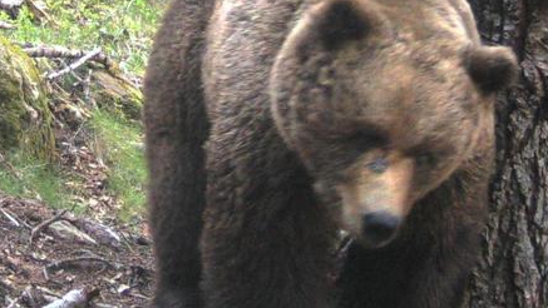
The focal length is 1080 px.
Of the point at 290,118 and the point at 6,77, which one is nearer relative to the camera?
the point at 290,118

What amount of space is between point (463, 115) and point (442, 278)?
788 mm

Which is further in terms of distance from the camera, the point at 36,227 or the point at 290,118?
the point at 36,227

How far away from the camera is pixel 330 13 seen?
3.67 metres

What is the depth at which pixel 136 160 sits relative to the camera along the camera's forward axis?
307 inches

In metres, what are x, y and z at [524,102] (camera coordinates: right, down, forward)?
(1.00, -0.21, 4.42)

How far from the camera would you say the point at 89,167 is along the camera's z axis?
24.9ft

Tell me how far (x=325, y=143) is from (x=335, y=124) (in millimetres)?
82

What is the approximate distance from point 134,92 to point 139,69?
3.35ft

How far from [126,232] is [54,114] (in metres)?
1.35

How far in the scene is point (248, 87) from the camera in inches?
164

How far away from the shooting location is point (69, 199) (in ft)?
23.2

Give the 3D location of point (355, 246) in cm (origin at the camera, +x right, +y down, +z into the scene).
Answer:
(34, 39, 462)

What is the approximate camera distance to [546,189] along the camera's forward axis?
4.41 m

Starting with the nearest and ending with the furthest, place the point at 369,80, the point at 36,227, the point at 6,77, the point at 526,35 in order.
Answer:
the point at 369,80 → the point at 526,35 → the point at 36,227 → the point at 6,77

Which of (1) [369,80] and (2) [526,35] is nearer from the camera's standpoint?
(1) [369,80]

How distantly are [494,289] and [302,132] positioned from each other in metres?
1.21

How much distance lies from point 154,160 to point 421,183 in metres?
1.89

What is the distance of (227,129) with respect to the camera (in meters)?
4.21

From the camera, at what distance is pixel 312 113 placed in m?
3.76

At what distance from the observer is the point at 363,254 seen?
4566 mm

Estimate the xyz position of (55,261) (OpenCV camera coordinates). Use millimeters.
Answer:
(-1129, 556, 5562)

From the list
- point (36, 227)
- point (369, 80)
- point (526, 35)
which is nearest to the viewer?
point (369, 80)
